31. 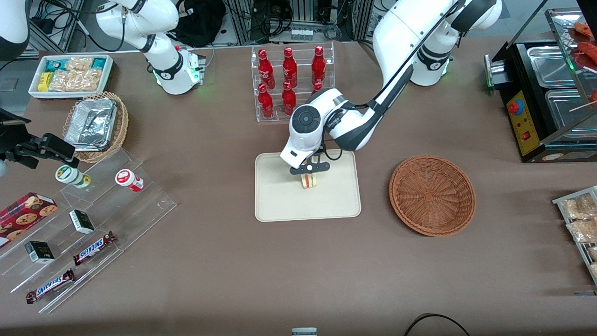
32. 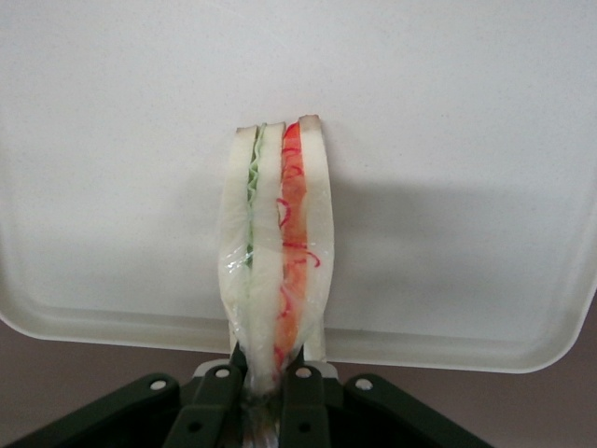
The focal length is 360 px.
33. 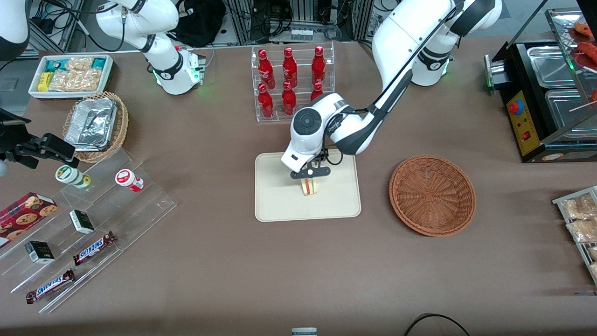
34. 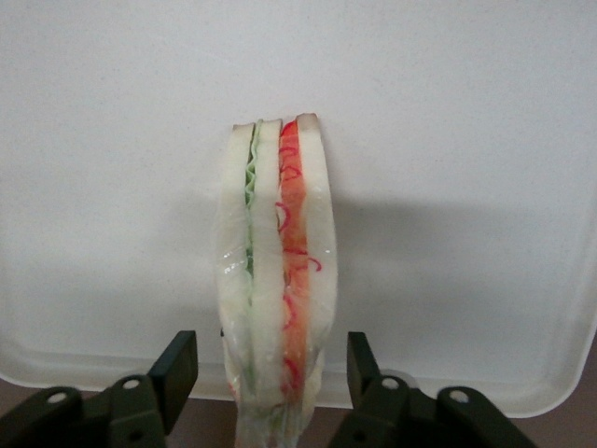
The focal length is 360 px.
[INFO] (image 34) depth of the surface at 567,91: 19 cm
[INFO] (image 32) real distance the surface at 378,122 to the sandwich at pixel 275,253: 10 cm
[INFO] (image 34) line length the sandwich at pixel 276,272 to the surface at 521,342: 18 cm
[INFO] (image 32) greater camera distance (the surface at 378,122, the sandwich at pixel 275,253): the surface at 378,122
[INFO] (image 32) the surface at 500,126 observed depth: 20 cm
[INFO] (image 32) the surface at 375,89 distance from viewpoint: 19 cm
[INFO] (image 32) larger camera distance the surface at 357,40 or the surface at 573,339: the surface at 573,339
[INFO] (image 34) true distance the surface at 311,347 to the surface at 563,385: 20 cm
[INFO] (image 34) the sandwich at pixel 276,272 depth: 15 cm
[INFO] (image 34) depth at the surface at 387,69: 19 cm
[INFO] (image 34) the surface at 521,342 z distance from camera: 23 cm
